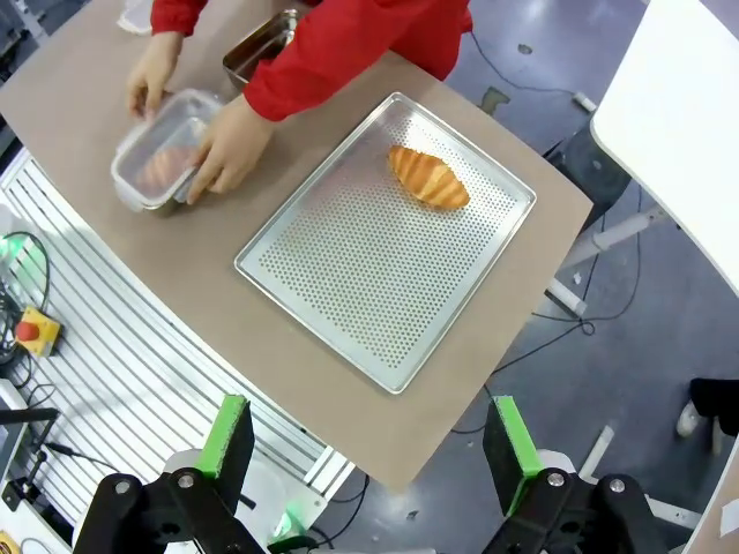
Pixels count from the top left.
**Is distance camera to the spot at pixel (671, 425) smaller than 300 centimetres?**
Yes

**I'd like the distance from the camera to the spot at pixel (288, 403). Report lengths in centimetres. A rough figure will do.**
57 centimetres

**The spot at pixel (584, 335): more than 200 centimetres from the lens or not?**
No

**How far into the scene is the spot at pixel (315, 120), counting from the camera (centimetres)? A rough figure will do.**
66 centimetres

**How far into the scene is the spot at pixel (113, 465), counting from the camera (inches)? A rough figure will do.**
25 inches

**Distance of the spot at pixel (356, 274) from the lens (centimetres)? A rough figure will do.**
61 centimetres

